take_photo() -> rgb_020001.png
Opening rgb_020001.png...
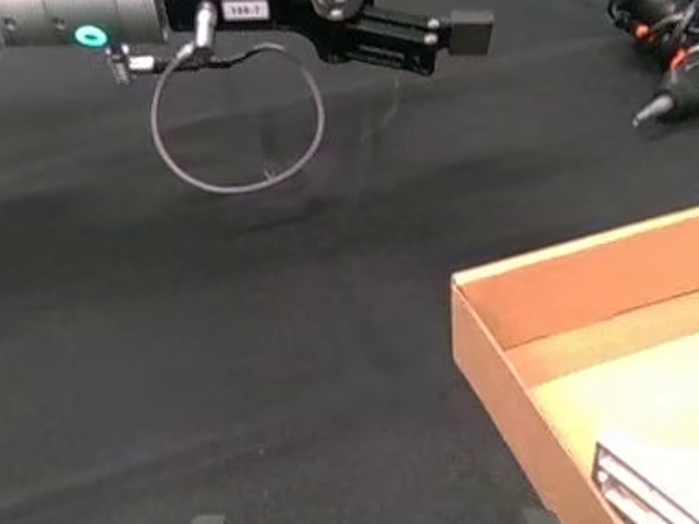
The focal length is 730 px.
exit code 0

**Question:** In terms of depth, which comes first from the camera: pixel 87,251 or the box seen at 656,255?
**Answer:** The closer one is the box seen at 656,255.

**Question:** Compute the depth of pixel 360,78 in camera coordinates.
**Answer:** It's 0.515 m away.

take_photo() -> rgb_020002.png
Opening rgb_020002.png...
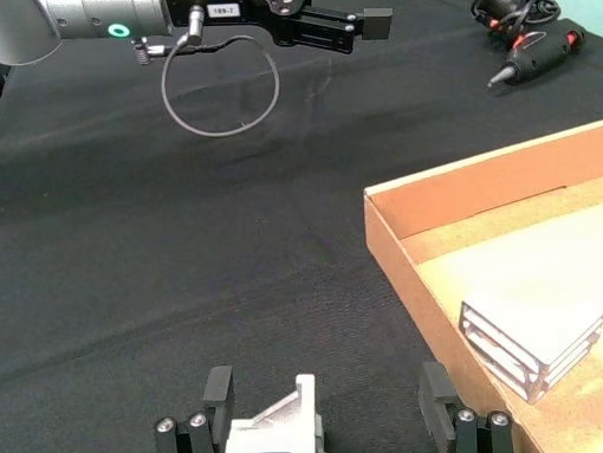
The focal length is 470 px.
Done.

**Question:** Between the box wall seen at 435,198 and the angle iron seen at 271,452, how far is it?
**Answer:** Around 0.156 m, point to point.

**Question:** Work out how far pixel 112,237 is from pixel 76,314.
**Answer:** ~0.062 m

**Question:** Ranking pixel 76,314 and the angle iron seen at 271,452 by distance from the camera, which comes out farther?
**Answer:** The farther one is pixel 76,314.

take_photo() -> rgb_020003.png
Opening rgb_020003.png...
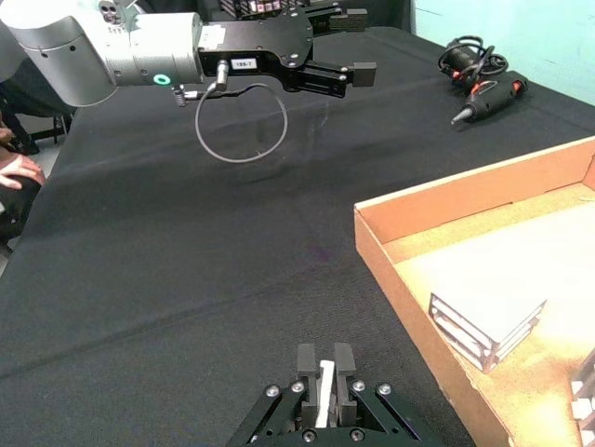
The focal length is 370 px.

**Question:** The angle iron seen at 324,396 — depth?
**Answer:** I'd estimate 0.139 m.

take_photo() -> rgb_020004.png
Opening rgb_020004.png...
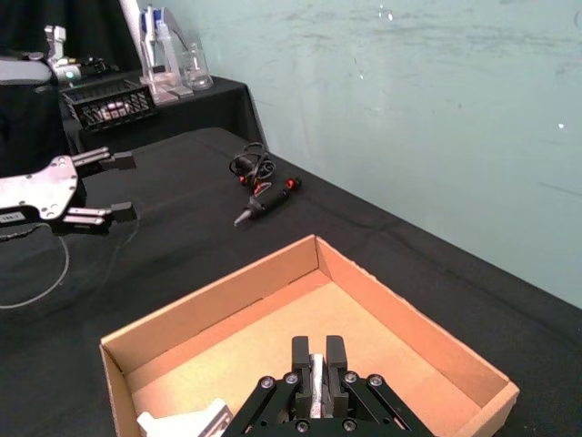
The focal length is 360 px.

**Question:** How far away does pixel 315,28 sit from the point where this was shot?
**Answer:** Roughly 0.845 m.

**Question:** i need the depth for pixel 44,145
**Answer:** 2.076 m or so.

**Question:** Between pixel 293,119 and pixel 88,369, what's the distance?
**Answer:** The distance is about 0.929 m.

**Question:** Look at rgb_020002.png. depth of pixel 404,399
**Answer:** The depth is 0.203 m.

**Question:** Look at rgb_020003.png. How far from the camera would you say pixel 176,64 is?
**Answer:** About 0.305 m from the camera.

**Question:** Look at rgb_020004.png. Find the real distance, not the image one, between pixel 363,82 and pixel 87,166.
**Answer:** roughly 0.598 m

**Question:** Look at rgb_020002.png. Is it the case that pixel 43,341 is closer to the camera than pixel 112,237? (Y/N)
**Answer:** Y

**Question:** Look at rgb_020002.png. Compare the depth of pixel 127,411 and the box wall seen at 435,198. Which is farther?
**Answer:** The box wall seen at 435,198, it's more distant.

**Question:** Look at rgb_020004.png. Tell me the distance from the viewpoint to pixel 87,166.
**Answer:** It's 0.376 m away.

